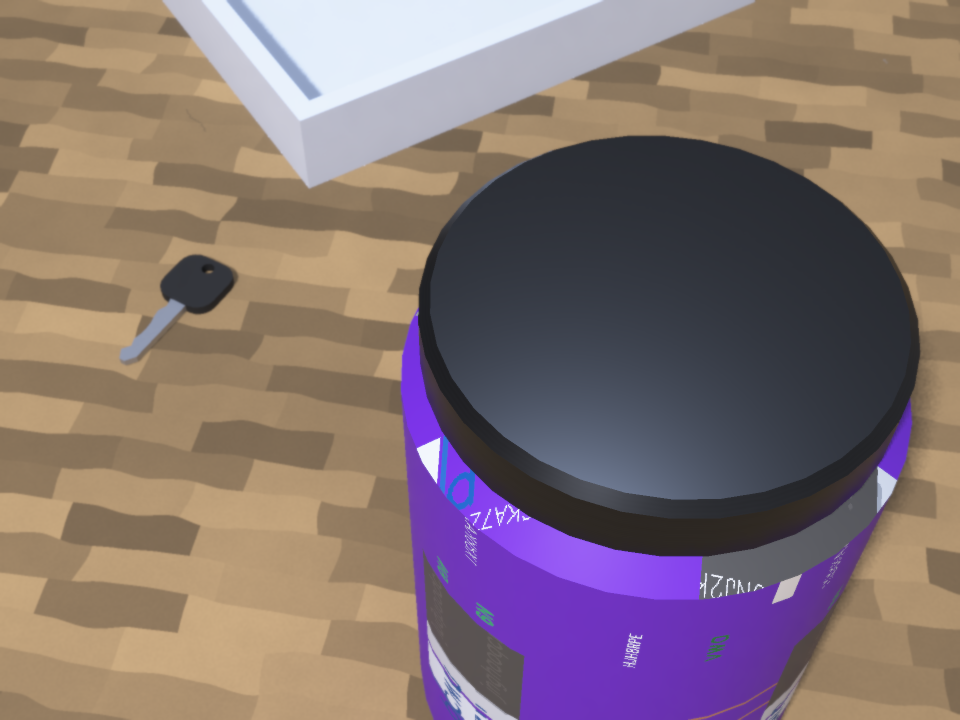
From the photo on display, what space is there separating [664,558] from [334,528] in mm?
160

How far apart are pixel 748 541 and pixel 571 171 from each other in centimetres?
7.3

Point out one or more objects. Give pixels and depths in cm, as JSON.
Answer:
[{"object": "jar", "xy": [646, 432], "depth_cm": 18.8}]

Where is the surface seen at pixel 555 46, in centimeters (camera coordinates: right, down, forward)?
(2.6, -10.8, 43.6)

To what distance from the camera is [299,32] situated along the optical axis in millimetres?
463

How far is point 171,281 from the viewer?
1.270 ft

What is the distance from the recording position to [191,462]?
35.0 centimetres

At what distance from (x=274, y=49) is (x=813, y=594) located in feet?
1.047

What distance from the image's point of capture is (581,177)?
0.727 feet

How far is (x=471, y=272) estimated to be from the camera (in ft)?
0.681

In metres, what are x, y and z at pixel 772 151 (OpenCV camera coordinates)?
(0.100, -0.071, 0.430)

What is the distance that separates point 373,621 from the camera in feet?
1.052

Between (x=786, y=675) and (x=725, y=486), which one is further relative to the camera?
(x=786, y=675)

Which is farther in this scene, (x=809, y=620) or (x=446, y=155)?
(x=446, y=155)

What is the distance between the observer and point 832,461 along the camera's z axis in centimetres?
18.5

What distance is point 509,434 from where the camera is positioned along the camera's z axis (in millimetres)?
188

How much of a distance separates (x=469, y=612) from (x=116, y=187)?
0.246 metres

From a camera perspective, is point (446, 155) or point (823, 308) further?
point (446, 155)
